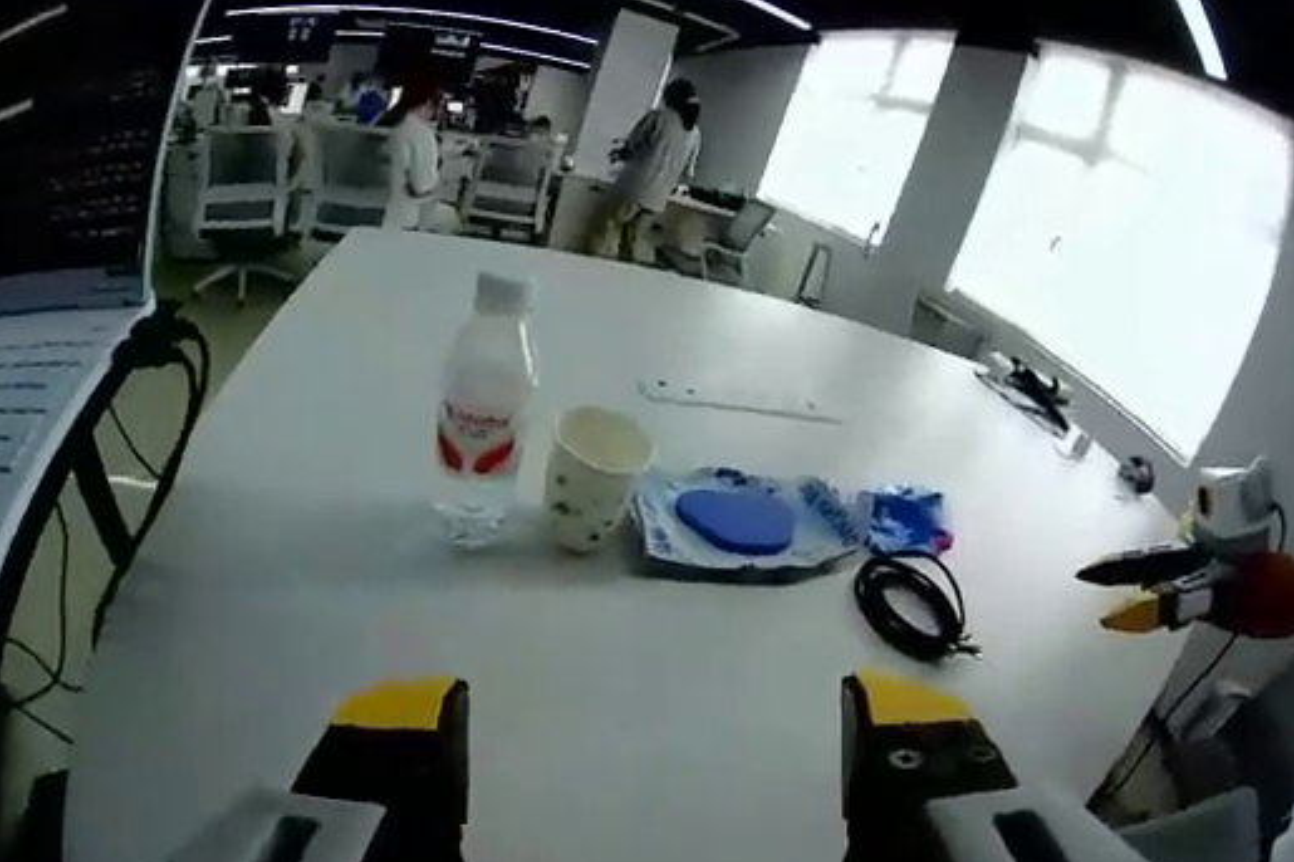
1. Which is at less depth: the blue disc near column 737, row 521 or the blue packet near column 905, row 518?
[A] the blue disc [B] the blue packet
A
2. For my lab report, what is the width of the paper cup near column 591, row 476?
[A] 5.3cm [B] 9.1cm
A
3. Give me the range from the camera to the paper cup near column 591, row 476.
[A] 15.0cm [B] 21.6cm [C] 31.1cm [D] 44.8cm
C
